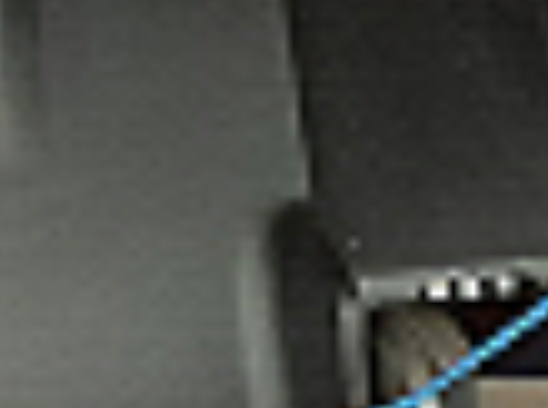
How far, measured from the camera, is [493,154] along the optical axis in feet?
1.67

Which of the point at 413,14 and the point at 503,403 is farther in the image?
the point at 413,14

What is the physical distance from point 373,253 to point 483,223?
7.0 centimetres

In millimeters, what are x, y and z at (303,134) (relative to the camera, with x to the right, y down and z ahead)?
(15, -34, 444)

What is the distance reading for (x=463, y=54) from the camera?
52.5cm

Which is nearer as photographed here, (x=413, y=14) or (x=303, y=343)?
(x=303, y=343)

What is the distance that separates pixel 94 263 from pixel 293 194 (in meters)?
0.10

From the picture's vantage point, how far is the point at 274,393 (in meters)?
0.40

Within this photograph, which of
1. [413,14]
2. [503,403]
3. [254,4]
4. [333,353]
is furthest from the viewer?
[413,14]

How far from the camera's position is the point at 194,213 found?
1.387 feet

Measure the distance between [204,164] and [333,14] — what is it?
0.14 m

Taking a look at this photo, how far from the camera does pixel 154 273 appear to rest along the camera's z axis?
412 millimetres

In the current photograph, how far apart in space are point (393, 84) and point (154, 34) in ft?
0.46

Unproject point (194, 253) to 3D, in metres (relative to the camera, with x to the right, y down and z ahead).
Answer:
(-0.036, 0.023, 0.418)

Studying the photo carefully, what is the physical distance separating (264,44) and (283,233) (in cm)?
9.7

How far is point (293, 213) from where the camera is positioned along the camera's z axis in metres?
0.43

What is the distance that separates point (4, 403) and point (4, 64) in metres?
0.15

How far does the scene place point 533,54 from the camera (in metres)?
0.54

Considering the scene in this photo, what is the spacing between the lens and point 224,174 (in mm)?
430

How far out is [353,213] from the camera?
0.47 metres

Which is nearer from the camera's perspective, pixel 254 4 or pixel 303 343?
pixel 303 343

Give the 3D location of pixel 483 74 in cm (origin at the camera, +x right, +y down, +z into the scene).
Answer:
(12.3, -7.6, 52.4)

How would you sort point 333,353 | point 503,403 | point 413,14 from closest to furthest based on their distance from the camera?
point 503,403, point 333,353, point 413,14
